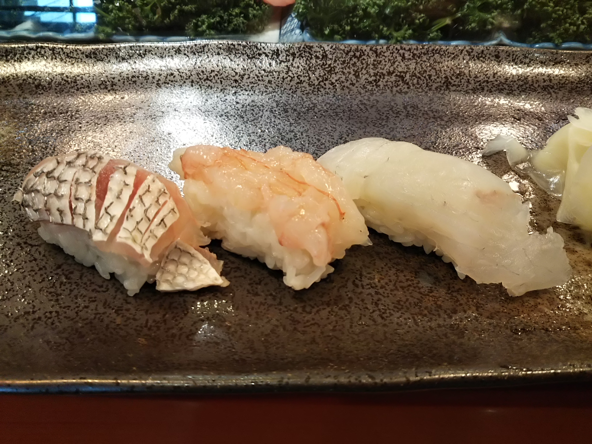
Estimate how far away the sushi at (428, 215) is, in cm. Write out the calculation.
Opposite edges: (334, 148), (569, 279)
Real size ≈ 8.7 cm
Size in the image = √((569 - 334)² + (279 - 148)²) = 269 px
Focal length ≈ 510 px
Distance = focal length · real size / size in the image = 510 · 8.7 / 269 = 16.5 cm
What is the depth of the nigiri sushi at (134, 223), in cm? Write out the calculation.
Opposite edges: (37, 165), (225, 286)
Real size ≈ 7.1 cm
Size in the image = √((225 - 37)² + (286 - 165)²) = 224 px
Distance = focal length · real size / size in the image = 510 · 7.1 / 224 = 16.2 cm
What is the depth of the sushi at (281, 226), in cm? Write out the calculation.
Opposite edges: (173, 152), (370, 244)
Real size ≈ 7.0 cm
Size in the image = √((370 - 173)² + (244 - 152)²) = 217 px
Distance = focal length · real size / size in the image = 510 · 7.0 / 217 = 16.5 cm
